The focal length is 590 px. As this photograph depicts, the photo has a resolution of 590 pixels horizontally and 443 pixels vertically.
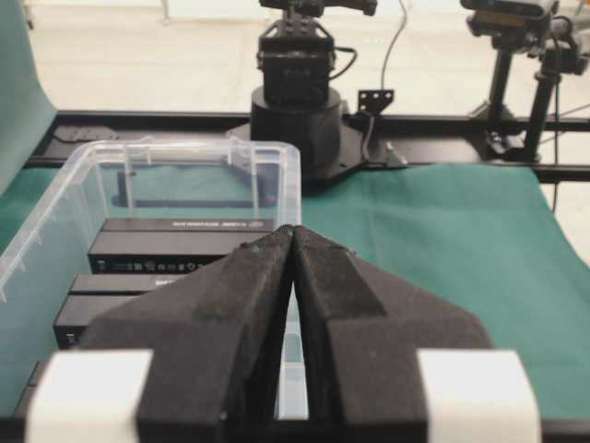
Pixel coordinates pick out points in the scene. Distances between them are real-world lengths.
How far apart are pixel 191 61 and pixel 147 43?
0.422 m

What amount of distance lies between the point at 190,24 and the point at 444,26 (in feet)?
5.310

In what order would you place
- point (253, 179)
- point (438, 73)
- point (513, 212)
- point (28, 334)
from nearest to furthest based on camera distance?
point (28, 334) → point (253, 179) → point (513, 212) → point (438, 73)

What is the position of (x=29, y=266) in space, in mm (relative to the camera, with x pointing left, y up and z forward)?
(168, -32, 385)

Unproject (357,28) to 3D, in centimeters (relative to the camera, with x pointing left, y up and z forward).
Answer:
(-44.8, 117.2, 362.5)

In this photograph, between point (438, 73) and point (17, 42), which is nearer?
point (17, 42)

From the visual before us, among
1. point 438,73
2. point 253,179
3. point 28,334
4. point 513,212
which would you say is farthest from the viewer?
point 438,73

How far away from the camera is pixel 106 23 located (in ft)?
12.118

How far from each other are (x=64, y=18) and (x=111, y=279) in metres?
3.831

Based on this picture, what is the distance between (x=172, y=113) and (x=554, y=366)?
0.624 metres

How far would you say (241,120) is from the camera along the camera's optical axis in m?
0.873

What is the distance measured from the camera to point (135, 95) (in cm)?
264.0

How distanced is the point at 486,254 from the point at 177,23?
11.480 feet

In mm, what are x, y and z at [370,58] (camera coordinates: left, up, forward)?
(-448, 834, 3074)

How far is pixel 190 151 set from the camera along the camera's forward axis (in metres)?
0.505

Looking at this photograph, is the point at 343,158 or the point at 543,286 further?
the point at 343,158

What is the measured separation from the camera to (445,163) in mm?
747

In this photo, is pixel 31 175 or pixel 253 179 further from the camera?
pixel 31 175

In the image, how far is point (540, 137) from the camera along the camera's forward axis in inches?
31.36

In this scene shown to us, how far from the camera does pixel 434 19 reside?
145.57 inches

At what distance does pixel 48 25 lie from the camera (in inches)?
143.37

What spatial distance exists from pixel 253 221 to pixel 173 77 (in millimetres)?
2513

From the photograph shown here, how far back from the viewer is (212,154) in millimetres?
507
